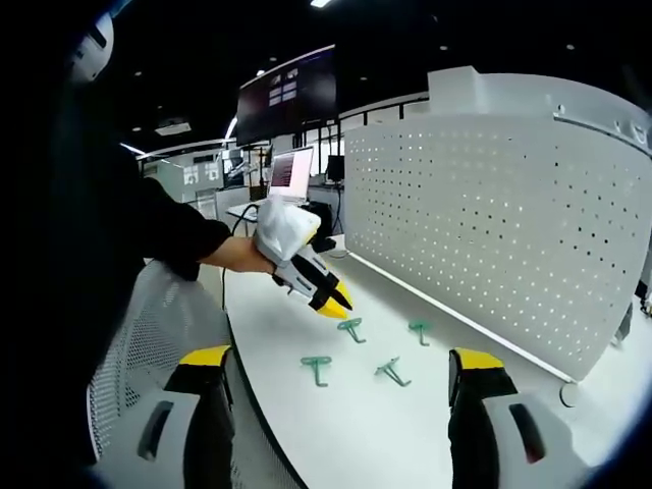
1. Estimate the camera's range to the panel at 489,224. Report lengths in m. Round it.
about 0.28 m
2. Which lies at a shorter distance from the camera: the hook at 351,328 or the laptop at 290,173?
the hook
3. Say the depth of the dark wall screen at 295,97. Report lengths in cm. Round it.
about 68 cm
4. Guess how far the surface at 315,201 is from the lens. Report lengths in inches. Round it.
about 114 in
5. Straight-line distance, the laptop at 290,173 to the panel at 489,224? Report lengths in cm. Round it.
about 83 cm
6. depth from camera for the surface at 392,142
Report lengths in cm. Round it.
about 41 cm
